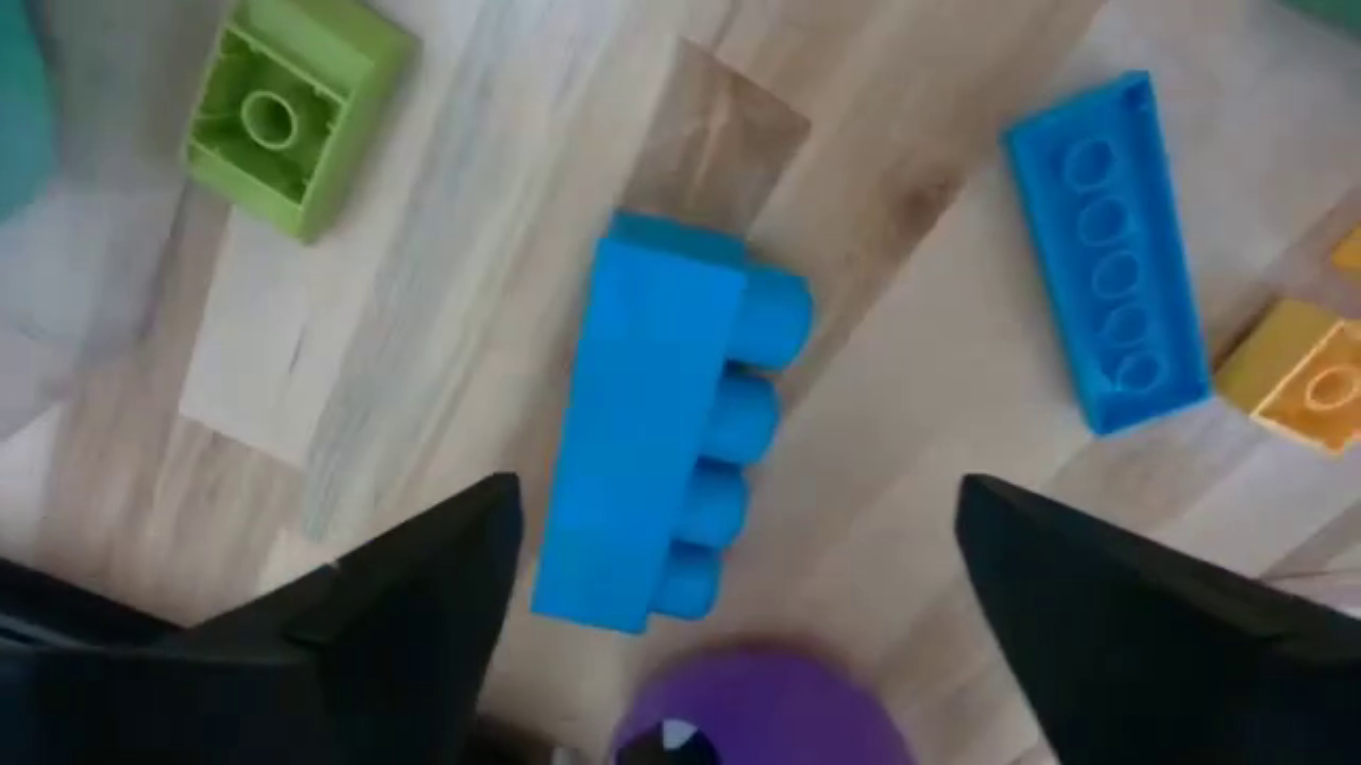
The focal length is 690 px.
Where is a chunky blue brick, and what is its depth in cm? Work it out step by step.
Pixel: (662, 421)
Opposite edges: (564, 410), (766, 448)
Size in the image = sqrt((766 - 564)^2 + (448 - 410)^2) = 206 px
True size: about 5.7 cm
Depth = focal length * true size / size in the image = 690 * 5.7 / 206 = 19.1 cm
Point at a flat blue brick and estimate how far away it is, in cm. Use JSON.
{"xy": [1106, 251], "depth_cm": 17.9}
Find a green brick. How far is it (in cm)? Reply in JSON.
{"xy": [288, 105], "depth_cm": 16.1}
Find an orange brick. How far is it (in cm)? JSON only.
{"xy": [1302, 372], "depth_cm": 18.4}
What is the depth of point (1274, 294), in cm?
19.4
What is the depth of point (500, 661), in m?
0.281
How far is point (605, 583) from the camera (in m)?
0.215
